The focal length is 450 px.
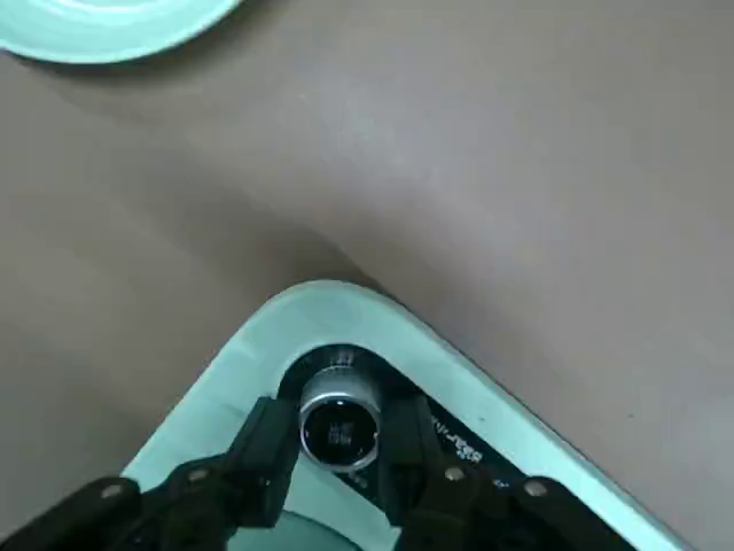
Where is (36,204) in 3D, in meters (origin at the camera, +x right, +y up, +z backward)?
(-0.164, 0.037, -0.215)

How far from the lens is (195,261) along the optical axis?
0.220 m

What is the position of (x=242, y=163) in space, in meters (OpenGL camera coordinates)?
(-0.061, 0.056, -0.212)

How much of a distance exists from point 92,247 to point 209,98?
9.4 centimetres

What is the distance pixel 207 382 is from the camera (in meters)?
0.172

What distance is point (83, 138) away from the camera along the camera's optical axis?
0.210 m

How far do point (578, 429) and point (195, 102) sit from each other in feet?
0.835

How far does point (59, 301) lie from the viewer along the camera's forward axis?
22.4 centimetres

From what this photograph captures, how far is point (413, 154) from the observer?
0.211 m

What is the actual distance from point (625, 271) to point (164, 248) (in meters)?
0.230

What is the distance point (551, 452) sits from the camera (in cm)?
17.8

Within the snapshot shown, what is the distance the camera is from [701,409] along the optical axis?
0.763 feet

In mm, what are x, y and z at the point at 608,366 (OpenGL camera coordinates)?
(124, -45, -229)

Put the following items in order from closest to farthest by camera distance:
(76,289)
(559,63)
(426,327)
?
(426,327) < (559,63) < (76,289)

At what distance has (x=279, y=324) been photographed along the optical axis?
168 millimetres

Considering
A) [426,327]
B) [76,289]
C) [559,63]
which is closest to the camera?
[426,327]

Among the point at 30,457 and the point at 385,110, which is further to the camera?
the point at 30,457

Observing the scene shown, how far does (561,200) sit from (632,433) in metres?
0.132

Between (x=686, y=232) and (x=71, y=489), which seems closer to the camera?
(x=686, y=232)

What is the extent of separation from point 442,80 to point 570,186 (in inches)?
3.12

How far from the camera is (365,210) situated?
21.5cm

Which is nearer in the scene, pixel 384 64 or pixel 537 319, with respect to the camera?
pixel 384 64
